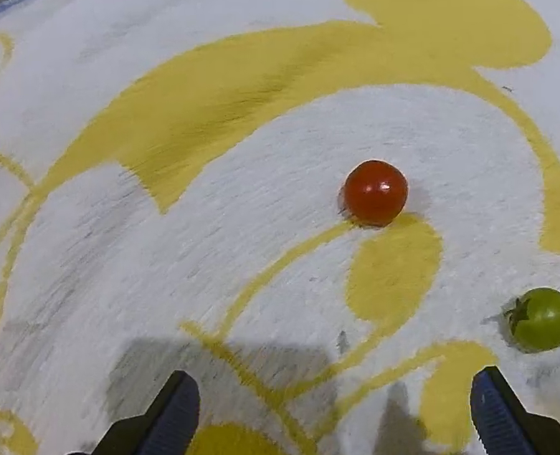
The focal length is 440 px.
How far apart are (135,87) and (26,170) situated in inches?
3.13

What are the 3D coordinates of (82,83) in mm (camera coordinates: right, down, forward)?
(-126, -91, 249)

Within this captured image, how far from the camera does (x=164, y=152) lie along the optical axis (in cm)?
22.0

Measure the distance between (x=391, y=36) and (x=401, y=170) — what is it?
0.334 feet

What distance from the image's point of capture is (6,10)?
1.059 feet

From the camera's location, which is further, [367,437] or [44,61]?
[44,61]

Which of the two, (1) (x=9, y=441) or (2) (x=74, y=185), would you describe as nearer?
(1) (x=9, y=441)

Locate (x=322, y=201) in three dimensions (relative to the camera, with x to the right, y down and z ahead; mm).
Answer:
(20, -12, 208)

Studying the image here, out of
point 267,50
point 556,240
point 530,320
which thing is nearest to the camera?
point 530,320

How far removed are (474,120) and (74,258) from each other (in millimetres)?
222

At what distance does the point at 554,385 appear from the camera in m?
0.161

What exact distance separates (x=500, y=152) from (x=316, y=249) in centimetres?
11.5

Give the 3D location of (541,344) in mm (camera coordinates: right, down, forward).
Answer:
(110, 49, 158)

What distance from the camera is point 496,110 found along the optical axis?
0.225 meters

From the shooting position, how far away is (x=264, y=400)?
17.0 cm

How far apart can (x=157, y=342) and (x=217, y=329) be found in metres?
0.028

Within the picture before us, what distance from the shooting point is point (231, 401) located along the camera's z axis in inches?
6.69

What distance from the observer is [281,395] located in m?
0.170

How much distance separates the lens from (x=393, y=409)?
6.49 inches

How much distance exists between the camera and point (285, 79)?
9.42 inches

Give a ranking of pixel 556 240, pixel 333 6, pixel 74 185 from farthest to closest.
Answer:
1. pixel 333 6
2. pixel 74 185
3. pixel 556 240

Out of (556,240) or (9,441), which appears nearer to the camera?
(9,441)

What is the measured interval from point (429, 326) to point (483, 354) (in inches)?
1.10
